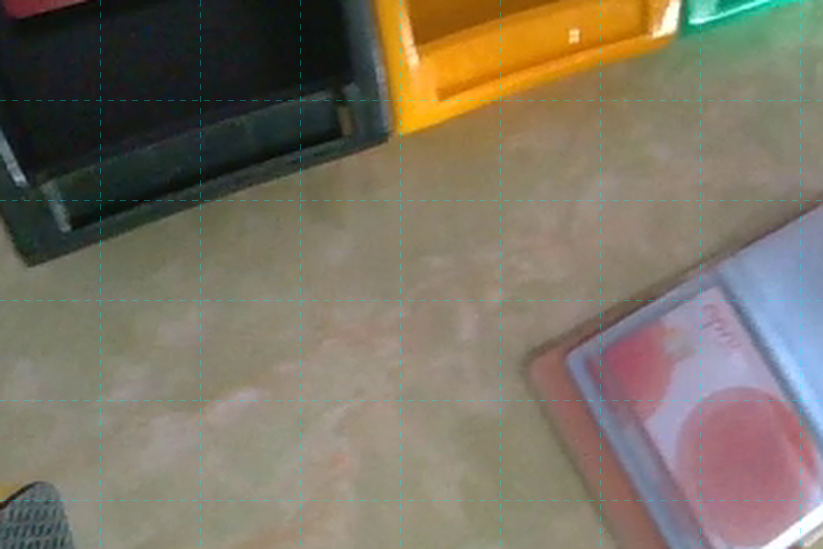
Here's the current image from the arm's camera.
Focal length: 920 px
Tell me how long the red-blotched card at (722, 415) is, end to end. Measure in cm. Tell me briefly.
The real-world length of the red-blotched card at (722, 415) comes to approximately 8.8 centimeters.
